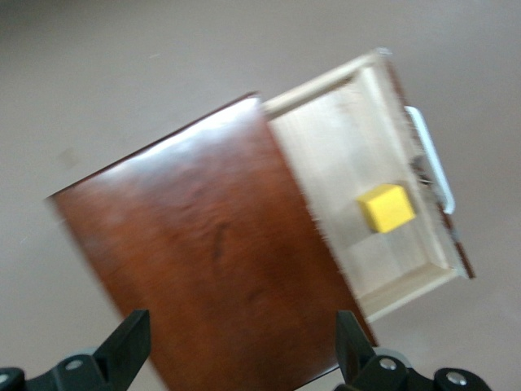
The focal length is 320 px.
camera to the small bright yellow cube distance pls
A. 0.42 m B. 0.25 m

A.

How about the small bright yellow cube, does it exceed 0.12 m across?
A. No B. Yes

A.

